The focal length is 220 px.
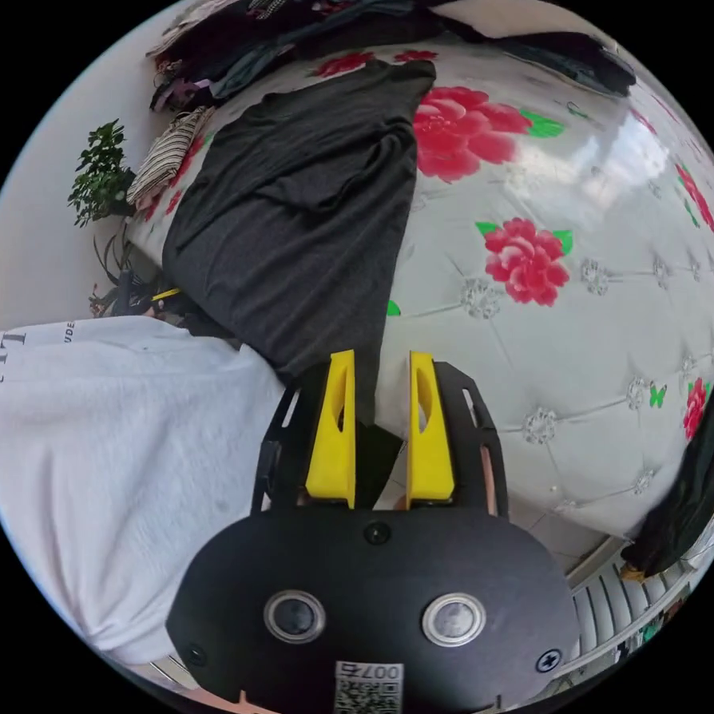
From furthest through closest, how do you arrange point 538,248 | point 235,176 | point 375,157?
point 235,176 → point 375,157 → point 538,248

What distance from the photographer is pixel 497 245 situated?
20.6 cm

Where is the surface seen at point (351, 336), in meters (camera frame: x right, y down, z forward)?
(-0.007, -0.025, 0.272)

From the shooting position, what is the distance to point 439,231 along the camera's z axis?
0.231m

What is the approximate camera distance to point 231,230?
1.155 feet

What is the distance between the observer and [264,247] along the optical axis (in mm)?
319

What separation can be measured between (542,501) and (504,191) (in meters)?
0.393

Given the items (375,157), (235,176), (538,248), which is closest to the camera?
(538,248)

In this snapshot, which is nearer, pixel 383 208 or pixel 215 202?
pixel 383 208

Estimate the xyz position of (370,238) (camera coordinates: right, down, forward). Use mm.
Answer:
(16, -150, 261)

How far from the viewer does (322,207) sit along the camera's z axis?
0.285m

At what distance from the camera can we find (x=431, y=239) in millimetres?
235

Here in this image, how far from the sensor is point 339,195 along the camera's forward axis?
27.2 cm

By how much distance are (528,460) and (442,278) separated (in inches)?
9.29

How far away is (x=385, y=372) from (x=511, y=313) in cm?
15.9

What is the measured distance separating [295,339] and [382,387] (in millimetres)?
134

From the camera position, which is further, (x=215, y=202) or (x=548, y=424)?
(x=215, y=202)

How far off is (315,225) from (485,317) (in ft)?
0.855

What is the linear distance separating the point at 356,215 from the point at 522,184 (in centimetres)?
22.7

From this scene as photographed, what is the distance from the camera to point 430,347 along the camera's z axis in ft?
0.786

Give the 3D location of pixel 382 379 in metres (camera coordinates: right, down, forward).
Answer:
(0.031, 0.027, 0.261)

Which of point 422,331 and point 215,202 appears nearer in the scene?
point 422,331

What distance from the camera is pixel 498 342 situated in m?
0.212
